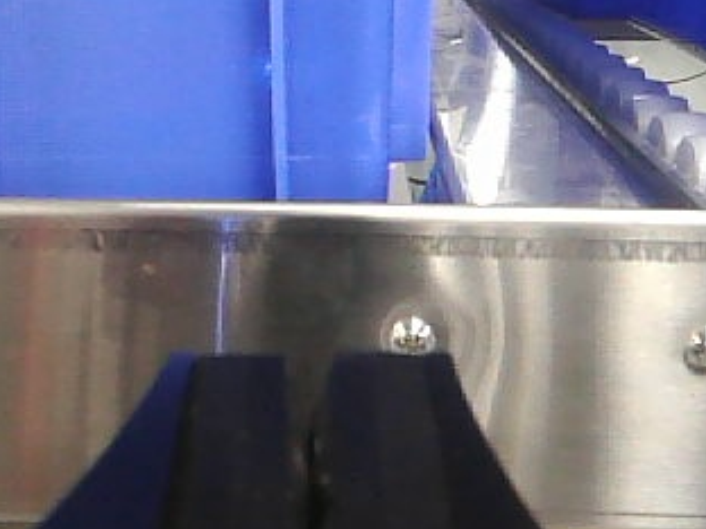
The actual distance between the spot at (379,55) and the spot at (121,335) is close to 8.3 cm.
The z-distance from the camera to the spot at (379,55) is 24.6 cm.
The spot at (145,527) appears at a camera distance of 8.5 cm.
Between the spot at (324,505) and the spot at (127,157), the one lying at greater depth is the spot at (127,157).
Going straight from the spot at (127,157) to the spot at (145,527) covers 14.9 cm.
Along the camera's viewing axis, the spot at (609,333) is 23.5 cm out.
